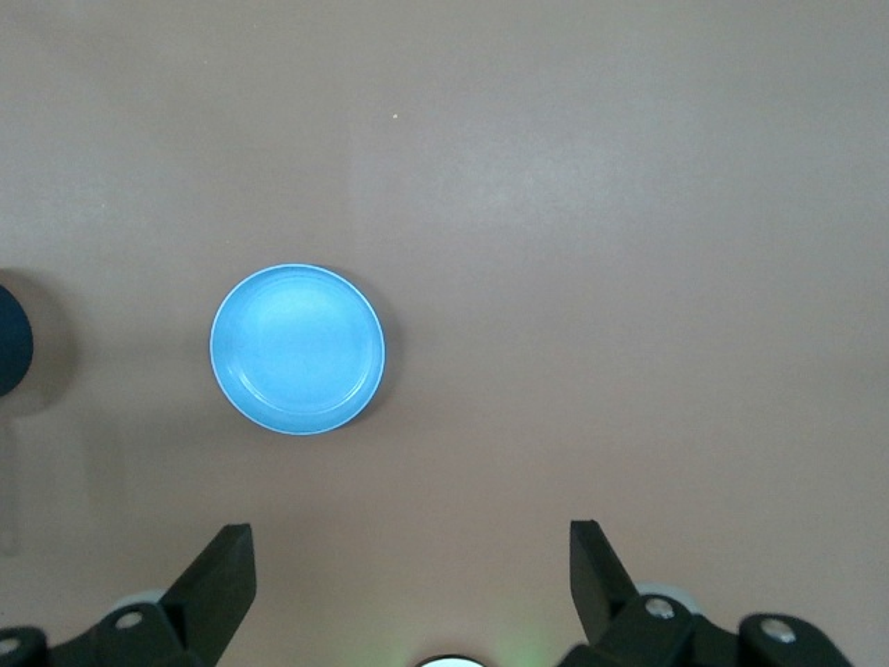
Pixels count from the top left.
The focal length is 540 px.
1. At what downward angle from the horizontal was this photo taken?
81 deg.
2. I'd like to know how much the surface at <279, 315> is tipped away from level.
1 deg.
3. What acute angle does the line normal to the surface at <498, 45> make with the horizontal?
90 deg.
